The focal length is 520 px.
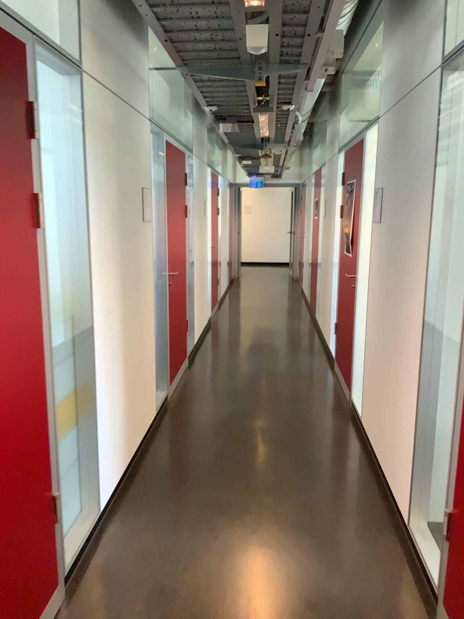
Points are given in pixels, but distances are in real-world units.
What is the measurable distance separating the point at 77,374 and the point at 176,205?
7.16 ft

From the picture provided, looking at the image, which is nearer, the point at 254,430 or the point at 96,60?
the point at 96,60

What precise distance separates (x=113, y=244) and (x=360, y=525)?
6.30 ft

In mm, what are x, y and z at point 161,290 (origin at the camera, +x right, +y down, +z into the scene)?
(-534, -97, 3994)

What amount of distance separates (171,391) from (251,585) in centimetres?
231

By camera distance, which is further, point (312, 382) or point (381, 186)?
point (312, 382)

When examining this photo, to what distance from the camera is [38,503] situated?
1.86 m

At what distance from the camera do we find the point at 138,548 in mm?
2410

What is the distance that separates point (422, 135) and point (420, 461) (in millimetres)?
1505

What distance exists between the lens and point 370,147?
127 inches

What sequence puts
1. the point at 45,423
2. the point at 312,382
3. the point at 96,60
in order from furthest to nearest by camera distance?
the point at 312,382 → the point at 96,60 → the point at 45,423

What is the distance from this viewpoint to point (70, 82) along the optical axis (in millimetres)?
2109

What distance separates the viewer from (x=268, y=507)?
2.74 meters

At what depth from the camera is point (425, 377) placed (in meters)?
2.33

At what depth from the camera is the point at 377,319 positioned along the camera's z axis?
127 inches

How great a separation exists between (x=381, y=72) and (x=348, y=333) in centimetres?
214

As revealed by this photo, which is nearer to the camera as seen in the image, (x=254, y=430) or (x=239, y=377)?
(x=254, y=430)

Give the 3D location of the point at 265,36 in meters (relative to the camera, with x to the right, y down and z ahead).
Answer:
(0.16, -1.19, 2.32)

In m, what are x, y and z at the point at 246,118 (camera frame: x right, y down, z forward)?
(0.13, -1.58, 4.43)

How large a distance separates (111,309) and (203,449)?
1.22 meters

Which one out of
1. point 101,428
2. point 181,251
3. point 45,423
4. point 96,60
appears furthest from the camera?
point 181,251

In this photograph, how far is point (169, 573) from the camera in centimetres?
225

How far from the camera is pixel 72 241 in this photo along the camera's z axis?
7.08ft
